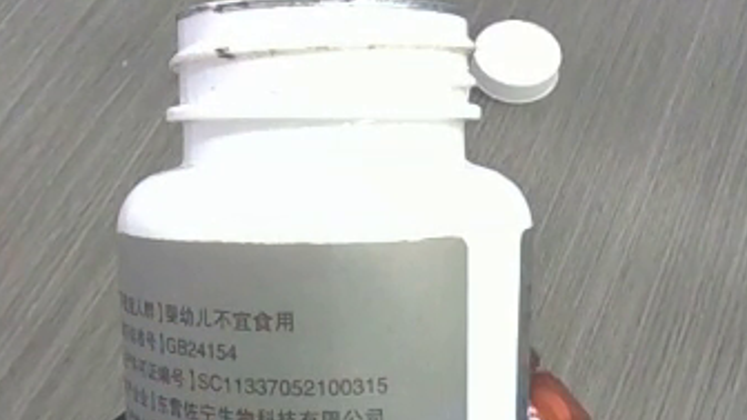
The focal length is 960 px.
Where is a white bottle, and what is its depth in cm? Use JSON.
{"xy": [321, 245], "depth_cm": 9.6}
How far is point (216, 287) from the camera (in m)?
0.099
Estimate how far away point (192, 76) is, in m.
0.105
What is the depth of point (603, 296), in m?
0.385
